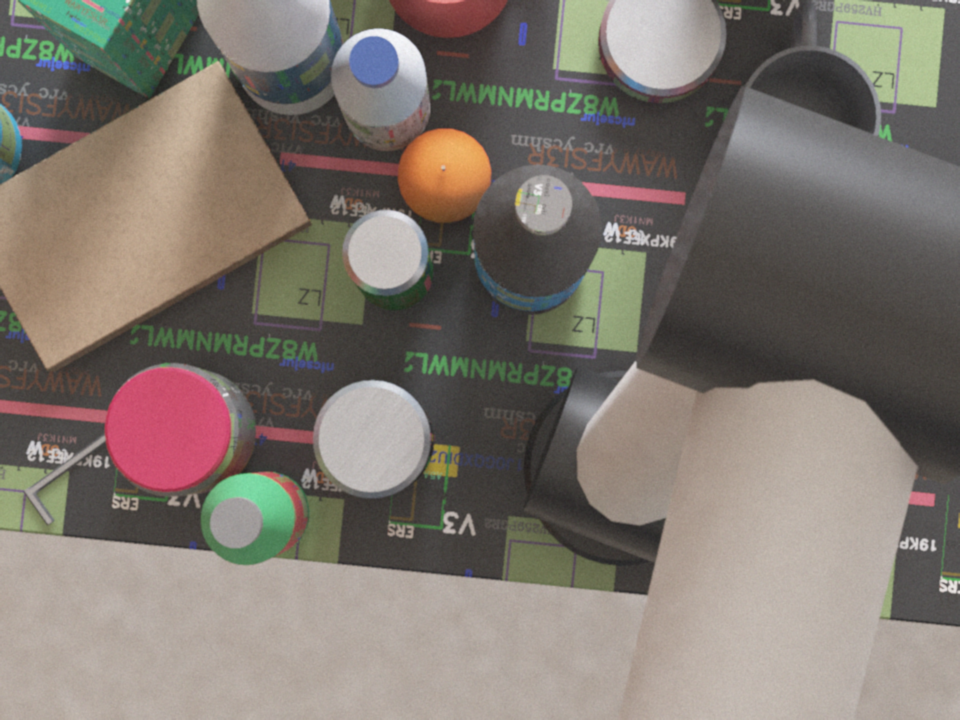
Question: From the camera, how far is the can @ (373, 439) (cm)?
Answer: Roughly 121 centimeters.

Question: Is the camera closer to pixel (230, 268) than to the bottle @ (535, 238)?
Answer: no

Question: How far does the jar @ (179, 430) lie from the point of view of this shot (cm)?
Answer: I'd estimate 120 centimeters.

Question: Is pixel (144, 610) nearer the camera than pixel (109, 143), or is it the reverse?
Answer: Pixel (109, 143) is nearer the lens.

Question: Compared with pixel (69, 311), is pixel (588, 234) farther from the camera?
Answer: no

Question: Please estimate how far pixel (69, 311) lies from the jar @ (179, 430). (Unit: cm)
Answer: ~15 centimeters

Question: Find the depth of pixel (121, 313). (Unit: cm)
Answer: Somewhere near 130 centimeters.

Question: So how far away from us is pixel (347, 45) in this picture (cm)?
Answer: 121 centimeters or so.

